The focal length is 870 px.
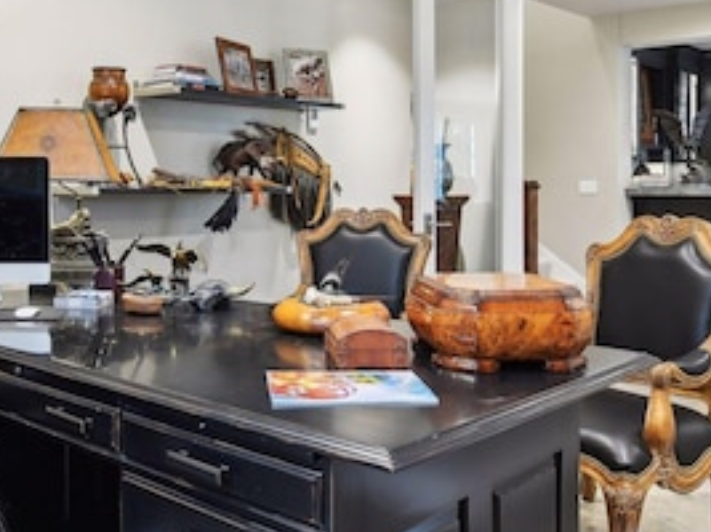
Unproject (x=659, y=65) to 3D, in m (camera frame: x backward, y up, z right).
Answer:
(-8.49, 1.90, 2.79)

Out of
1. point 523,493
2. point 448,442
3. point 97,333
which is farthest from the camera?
point 97,333

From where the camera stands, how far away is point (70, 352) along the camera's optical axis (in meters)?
1.87

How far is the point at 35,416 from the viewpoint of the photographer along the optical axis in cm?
182

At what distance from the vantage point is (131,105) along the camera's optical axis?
3847 mm

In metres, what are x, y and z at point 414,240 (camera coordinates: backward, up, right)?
(-3.31, 0.10, 0.20)

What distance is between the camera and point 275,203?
4.69 meters

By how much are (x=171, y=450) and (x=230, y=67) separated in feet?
9.95

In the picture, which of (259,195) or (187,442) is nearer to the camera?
(187,442)

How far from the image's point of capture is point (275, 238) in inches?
185

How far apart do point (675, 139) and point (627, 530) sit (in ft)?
20.3

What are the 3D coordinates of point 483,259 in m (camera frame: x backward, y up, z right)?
(-5.04, 0.05, 0.69)

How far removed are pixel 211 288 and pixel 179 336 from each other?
0.44 metres

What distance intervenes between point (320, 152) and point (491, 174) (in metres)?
0.96

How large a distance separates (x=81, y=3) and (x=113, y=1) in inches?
7.1

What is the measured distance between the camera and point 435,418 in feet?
4.65

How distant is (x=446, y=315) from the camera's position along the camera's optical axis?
1761 millimetres

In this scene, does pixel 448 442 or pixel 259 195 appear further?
pixel 259 195

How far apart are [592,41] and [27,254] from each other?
5822 millimetres

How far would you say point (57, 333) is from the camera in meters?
2.10

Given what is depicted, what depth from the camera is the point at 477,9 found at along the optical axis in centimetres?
491

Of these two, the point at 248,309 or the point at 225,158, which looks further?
the point at 225,158

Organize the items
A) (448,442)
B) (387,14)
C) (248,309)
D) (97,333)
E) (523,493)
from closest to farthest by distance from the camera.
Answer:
(448,442), (523,493), (97,333), (248,309), (387,14)
